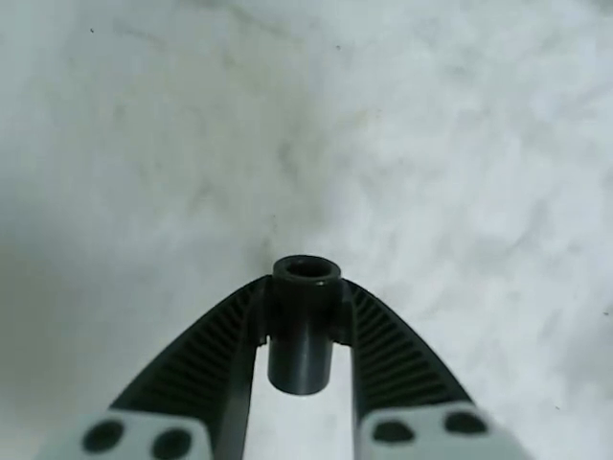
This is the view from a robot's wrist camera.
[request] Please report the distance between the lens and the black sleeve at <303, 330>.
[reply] 11.8 cm
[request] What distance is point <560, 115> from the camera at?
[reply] 13.5 cm
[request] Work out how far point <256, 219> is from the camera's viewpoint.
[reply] 13.7 cm
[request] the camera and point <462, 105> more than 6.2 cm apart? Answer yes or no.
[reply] yes
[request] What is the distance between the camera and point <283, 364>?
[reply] 12.3 cm
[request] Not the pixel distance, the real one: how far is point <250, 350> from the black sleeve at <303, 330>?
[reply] 1.5 cm
